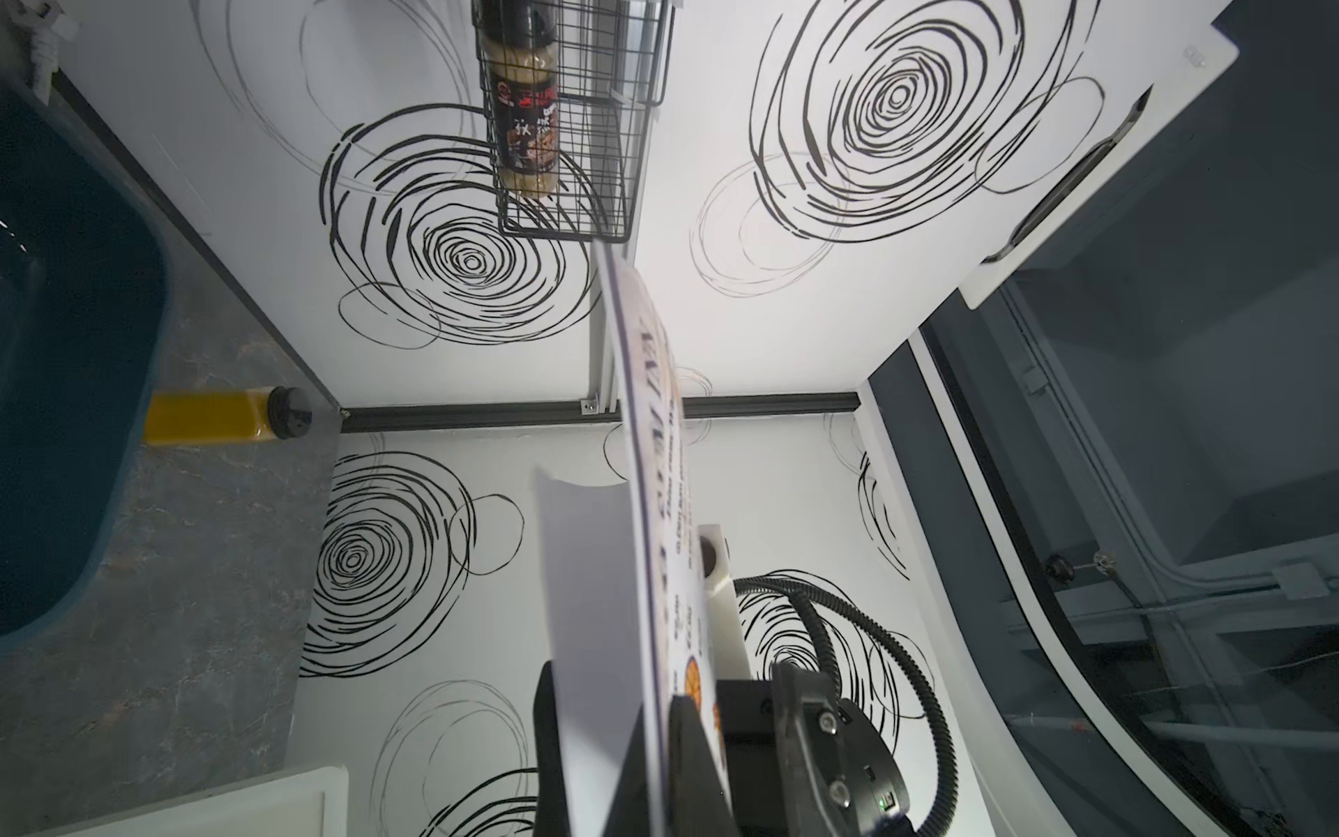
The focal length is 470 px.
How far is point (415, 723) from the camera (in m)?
0.624
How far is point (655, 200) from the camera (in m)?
0.520
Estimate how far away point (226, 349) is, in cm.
47.7
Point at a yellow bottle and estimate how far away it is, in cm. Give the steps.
Location: (210, 413)
Endpoints: (225, 391), (228, 443)
Size in the image = √((228 - 225)² + (443 - 391)²) = 52 px
Real size ≈ 4.1 cm
Distance from the camera = focal length · real size / size in the image = 470 · 4.1 / 52 = 37.1 cm
